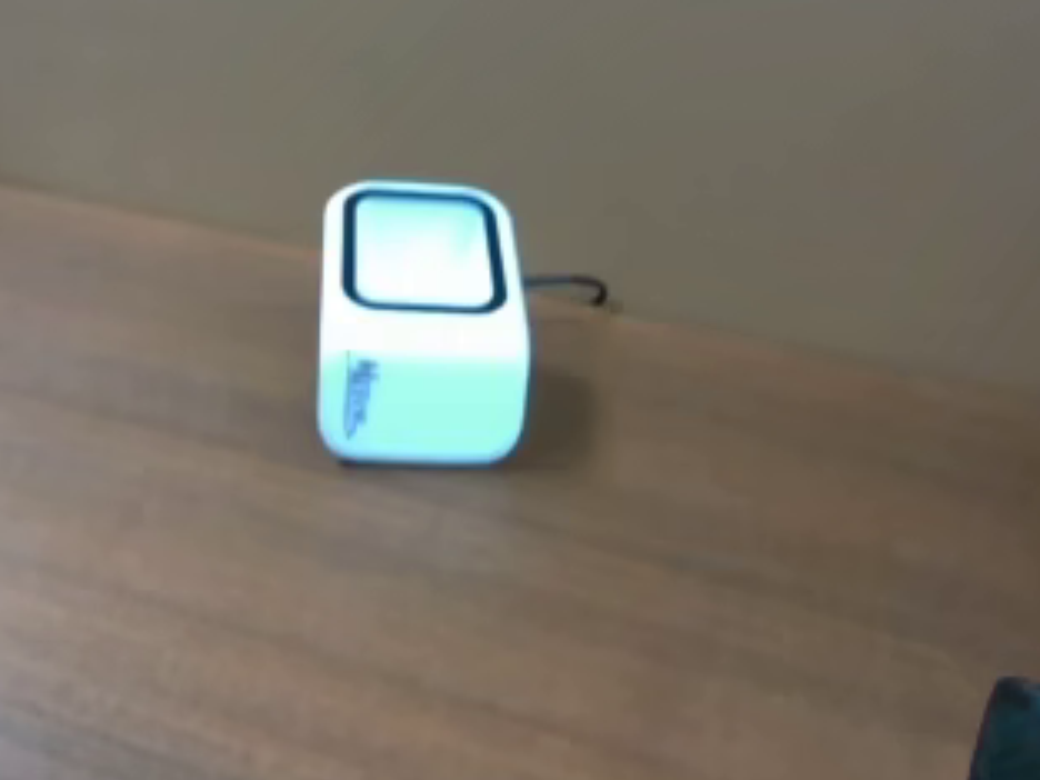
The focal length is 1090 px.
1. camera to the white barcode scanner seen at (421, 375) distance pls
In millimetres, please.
453 mm
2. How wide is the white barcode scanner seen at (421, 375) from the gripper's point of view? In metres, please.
0.088 m
